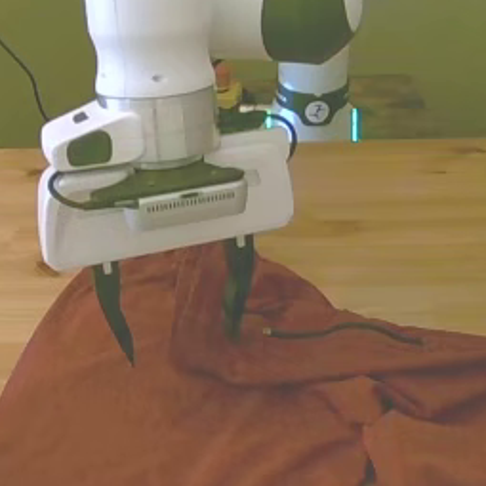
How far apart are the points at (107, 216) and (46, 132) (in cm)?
7.5
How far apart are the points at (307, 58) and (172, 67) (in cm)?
10.8
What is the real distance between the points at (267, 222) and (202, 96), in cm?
12.5
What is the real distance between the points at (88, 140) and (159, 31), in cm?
8.8
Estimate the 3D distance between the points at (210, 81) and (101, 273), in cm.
16.7
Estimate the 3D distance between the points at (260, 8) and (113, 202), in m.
0.18
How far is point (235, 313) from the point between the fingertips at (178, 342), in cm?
5.4
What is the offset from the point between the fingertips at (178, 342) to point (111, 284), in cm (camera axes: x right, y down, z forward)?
-5.0, -5.3, -4.7
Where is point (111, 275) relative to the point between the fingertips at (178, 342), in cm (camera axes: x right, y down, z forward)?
-5.0, -6.1, -5.0
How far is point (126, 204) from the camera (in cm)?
54.8
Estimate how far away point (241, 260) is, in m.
0.60
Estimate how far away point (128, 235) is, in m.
0.56
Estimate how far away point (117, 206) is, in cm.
54.7
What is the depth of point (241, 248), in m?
0.60
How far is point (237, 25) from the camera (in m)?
0.55
